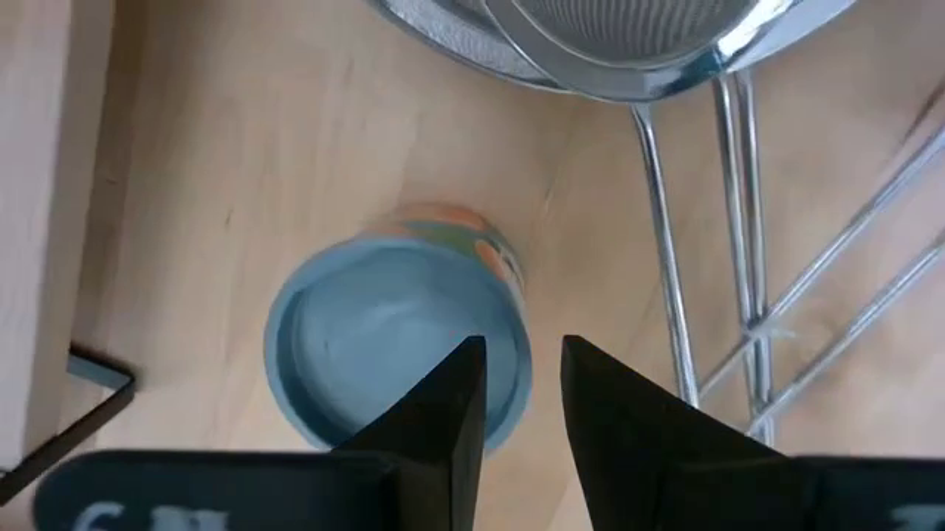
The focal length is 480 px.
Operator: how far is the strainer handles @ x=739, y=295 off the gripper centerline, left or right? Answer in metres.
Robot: 0.080 metres to the right.
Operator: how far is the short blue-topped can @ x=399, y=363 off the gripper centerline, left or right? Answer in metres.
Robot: 0.029 metres to the left.
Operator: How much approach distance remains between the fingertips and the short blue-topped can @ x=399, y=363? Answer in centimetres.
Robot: 0.7 centimetres from the fingertips.
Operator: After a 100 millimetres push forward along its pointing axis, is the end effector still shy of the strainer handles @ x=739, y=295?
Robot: nope
